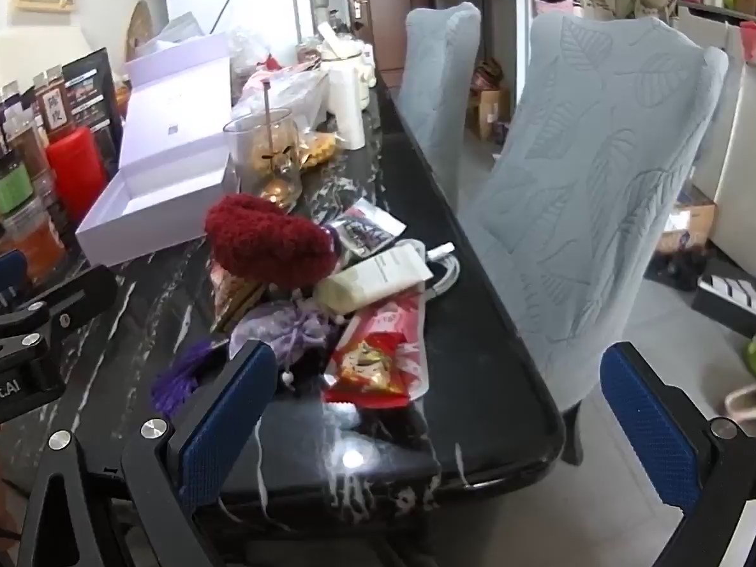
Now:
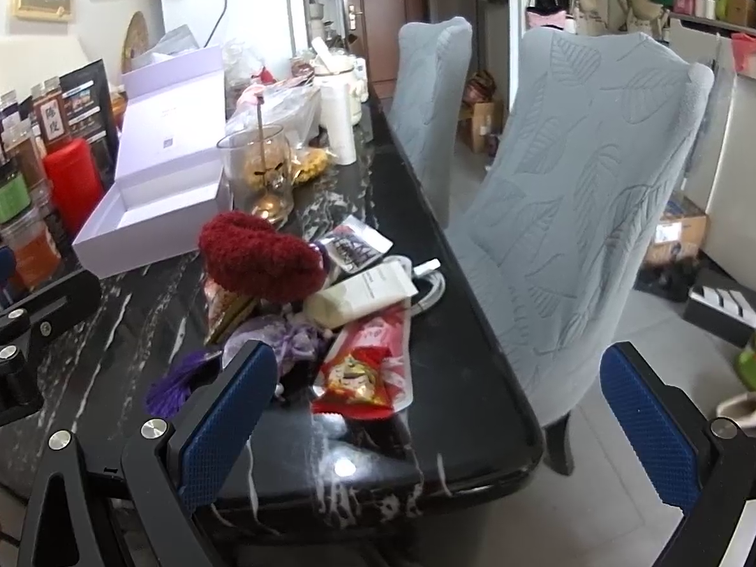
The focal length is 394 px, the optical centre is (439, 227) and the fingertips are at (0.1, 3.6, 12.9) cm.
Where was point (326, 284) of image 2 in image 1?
[337, 269]
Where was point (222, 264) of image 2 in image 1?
[230, 248]
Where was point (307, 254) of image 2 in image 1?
[318, 237]
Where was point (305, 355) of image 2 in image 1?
[316, 342]
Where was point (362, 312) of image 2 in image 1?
[375, 297]
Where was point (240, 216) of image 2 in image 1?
[248, 199]
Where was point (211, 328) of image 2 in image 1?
[217, 315]
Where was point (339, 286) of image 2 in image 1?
[351, 270]
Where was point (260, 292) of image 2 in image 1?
[269, 276]
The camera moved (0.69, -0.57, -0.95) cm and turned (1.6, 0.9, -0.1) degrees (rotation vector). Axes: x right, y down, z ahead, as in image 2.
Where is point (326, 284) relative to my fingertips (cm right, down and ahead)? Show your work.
In image 1: (337, 269)
Lens distortion: small
Without the rotation = (337, 269) rotated by (-1.6, -0.9, 0.1) degrees = (330, 280)
Disparity in x = 330 − 326 = 4 px, too small to triangulate
Estimated depth ≈ 32.4 cm
Right of the camera ≈ -9.6 cm
Down from the camera ≈ 4.9 cm
From the fingertips = (right, down, depth) − fingertips = (-9.6, 4.9, 32.4) − (0.1, 3.6, 12.9) = (-9.7, 1.3, 19.5) cm
Between the fingers? no
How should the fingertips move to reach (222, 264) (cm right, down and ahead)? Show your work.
In image 1: (230, 248)
Lens distortion: too large to triangulate
Estimated depth ≈ 24.4 cm
Right of the camera ≈ -15.0 cm
Down from the camera ≈ 2.6 cm
From the fingertips = (right, down, depth) − fingertips = (-15.0, 2.6, 24.4) − (0.1, 3.6, 12.9) = (-15.1, -1.0, 11.5) cm
Between the fingers? no
